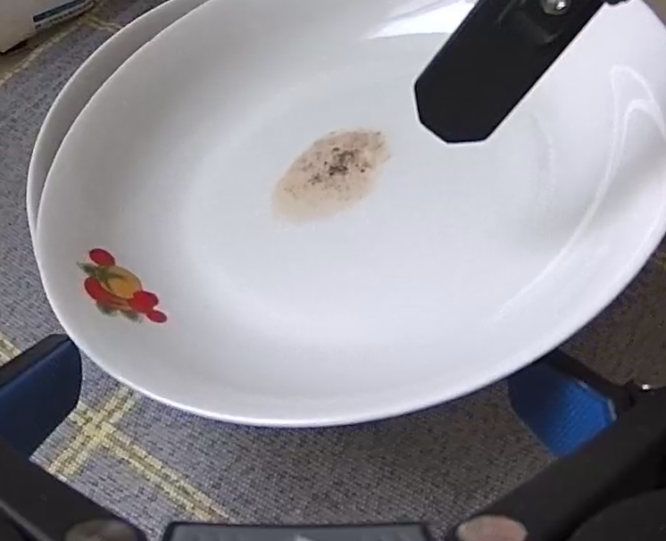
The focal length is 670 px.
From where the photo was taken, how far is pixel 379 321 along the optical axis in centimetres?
16.5

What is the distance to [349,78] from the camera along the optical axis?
0.716 ft

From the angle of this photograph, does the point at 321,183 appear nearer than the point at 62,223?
No

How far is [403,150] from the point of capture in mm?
198

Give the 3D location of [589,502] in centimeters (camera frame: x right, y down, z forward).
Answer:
(3.0, 2.8, 7.2)

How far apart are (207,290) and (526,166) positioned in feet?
0.311

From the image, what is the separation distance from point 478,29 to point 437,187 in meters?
0.074

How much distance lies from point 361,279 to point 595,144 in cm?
7.2

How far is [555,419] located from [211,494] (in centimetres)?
9.9

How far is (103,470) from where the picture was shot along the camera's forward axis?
0.582 ft

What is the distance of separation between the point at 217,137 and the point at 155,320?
0.249ft

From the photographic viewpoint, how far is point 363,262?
17.9cm

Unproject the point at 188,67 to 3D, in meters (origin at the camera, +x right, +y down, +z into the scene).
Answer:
(-0.048, -0.067, 0.210)

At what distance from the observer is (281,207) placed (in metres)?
0.194

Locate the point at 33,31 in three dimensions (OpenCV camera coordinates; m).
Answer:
(-0.145, -0.113, 0.284)

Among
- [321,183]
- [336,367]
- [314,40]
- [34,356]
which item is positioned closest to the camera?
[34,356]

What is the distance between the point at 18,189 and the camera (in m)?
0.238

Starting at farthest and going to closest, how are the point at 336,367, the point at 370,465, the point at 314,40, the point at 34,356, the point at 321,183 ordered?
the point at 314,40, the point at 321,183, the point at 370,465, the point at 336,367, the point at 34,356

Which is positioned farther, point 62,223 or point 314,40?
point 314,40

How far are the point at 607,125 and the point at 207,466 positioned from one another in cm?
14.0

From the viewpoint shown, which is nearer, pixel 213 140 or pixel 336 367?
pixel 336 367

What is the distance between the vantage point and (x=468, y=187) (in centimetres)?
18.5

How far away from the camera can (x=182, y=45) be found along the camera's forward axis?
20.9 centimetres
